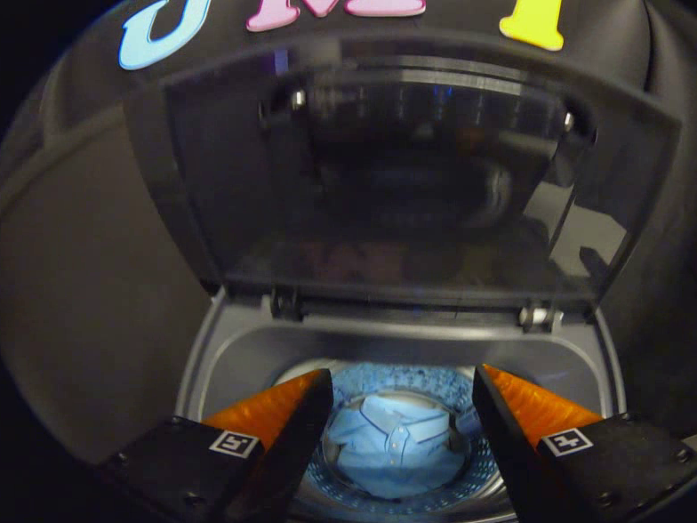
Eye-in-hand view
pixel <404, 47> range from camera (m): 0.110
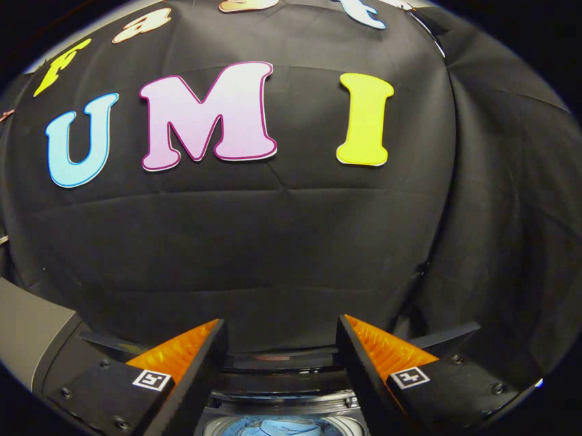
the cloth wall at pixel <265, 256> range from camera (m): 0.616
